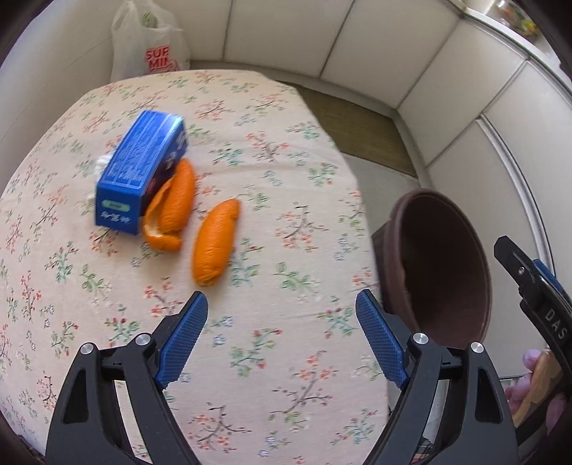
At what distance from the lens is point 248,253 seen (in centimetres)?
20.4

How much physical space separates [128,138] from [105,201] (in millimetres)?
71

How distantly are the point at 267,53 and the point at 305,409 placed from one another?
100.1cm

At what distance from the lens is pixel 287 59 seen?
66.7 centimetres

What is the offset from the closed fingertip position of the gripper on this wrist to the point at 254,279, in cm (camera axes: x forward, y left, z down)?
(6.5, 2.5, 0.4)

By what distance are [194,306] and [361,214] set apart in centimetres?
22.5

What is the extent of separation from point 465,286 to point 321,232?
1.049 feet

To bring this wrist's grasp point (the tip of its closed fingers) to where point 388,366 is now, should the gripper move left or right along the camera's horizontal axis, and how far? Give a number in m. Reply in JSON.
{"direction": "right", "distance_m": 0.042}

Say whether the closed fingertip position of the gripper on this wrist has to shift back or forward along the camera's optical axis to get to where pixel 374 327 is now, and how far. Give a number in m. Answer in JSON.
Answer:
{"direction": "back", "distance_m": 0.044}

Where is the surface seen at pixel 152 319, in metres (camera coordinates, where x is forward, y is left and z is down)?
(0.158, 0.112, 0.072)

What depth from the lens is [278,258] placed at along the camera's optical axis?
0.687 ft

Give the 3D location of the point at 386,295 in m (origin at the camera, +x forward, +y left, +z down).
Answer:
(0.214, -0.113, 0.064)

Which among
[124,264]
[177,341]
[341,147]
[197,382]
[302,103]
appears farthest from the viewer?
[341,147]

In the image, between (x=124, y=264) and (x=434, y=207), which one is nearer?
(x=124, y=264)

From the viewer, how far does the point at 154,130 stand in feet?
0.60

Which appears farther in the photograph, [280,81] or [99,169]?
[280,81]

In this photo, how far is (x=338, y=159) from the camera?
294 millimetres

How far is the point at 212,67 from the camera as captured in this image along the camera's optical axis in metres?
0.69

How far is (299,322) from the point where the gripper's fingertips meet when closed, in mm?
75

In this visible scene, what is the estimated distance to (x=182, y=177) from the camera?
197mm

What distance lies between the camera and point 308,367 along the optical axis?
6.86 inches

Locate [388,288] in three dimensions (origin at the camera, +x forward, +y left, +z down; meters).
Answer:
(0.207, -0.112, 0.054)

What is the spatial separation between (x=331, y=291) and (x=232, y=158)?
0.598 feet

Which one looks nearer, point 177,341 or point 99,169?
point 177,341

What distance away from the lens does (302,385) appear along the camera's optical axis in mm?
166

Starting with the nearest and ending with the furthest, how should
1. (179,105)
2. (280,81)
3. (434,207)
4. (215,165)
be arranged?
(215,165), (179,105), (434,207), (280,81)

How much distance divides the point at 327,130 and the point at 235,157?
0.60 metres
